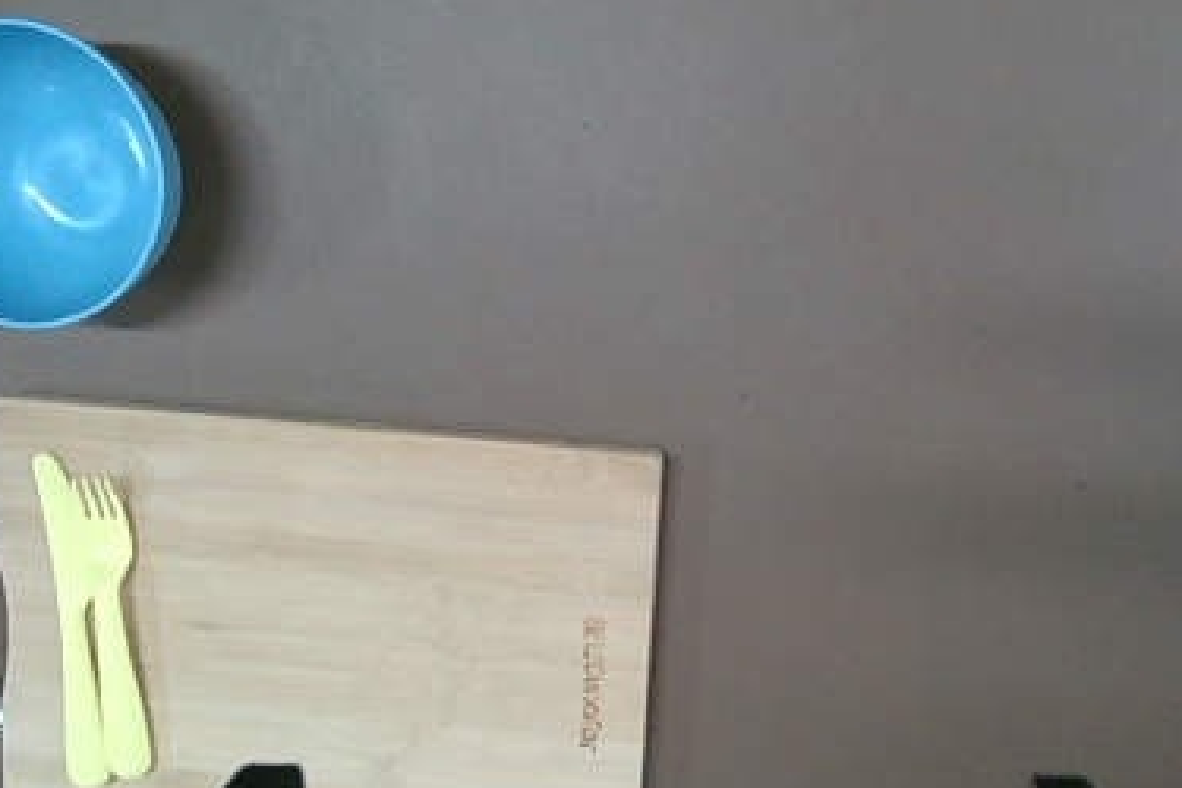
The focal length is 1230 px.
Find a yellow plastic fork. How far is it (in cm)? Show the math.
Location: (108, 527)
Edges: (100, 478), (134, 775)
Size in pixels = sqrt((134 - 100)^2 + (775 - 478)^2) = 299 px
True size ≈ 15.3 cm
Distance from the camera = focal length * true size / size in pixels = 1230 * 15.3 / 299 = 62.9 cm
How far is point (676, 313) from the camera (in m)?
0.583
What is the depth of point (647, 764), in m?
0.618
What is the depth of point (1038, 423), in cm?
58.4
